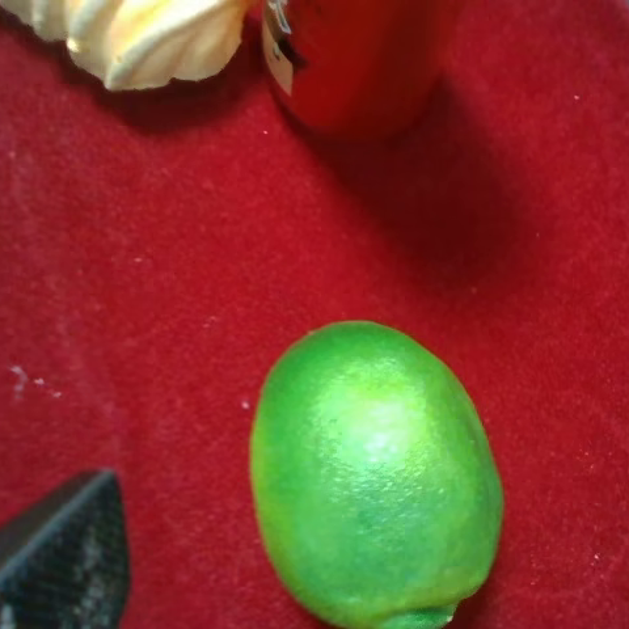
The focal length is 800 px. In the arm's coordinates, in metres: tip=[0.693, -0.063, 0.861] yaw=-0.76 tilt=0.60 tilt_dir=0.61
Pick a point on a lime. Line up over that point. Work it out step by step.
Lime: pixel (375, 473)
Spot straight below the gripper: (369, 499)
Error right in the picture ≈ 0.002 m
Error up in the picture ≈ 0.006 m
Picture right, in the arm's axes = (cos(yaw), sin(yaw)) = (cos(-0.76), sin(-0.76)) = (0.725, -0.689)
Picture up, in the arm's axes = (-sin(yaw), cos(yaw)) = (0.689, 0.725)
Move = error right × picture right + error up × picture up = 0.002 × (0.725, -0.689) + 0.006 × (0.689, 0.725) = (0.006, 0.003) m
New position = tip + move = (0.693, -0.063) + (0.006, 0.003) = (0.699, -0.060) m
Distance to move = √(0.006² + 0.003²) = 0.007 m
Lined up before moving (within 0.02 m)? 0.007 < 0.02, so yes
